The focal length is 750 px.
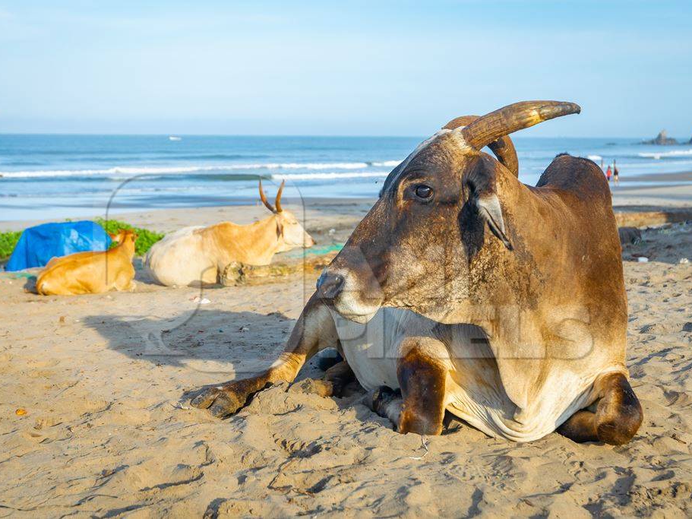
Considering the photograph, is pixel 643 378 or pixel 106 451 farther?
pixel 643 378

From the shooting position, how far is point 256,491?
347 cm

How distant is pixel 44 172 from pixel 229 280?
106ft

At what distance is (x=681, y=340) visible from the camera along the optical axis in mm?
5794

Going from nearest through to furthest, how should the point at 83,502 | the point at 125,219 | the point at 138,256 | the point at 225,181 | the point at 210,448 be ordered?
the point at 83,502 → the point at 210,448 → the point at 138,256 → the point at 125,219 → the point at 225,181

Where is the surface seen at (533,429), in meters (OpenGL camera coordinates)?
(0.99, -0.90, -3.97)

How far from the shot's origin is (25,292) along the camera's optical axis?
31.1ft

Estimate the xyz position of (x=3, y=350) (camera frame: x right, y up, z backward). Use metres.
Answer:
(-2.95, -0.78, -6.38)

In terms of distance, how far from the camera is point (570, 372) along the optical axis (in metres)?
3.91

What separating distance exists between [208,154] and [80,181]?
25.4 meters

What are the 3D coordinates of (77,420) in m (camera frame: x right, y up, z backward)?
(-1.68, -1.01, -4.64)

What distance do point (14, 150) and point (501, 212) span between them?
66823 millimetres

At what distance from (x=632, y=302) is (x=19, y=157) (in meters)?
53.0

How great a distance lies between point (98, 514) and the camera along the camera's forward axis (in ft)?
10.7

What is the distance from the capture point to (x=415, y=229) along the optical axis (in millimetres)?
3622

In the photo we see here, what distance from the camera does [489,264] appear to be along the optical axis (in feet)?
11.8

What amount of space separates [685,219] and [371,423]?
11650mm

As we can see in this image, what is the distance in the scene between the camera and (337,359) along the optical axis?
593cm

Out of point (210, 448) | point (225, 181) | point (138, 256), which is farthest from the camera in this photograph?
point (225, 181)

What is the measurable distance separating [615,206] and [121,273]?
43.6 feet

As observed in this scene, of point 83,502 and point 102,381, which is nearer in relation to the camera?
point 83,502

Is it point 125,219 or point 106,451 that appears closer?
point 106,451

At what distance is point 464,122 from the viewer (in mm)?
4268
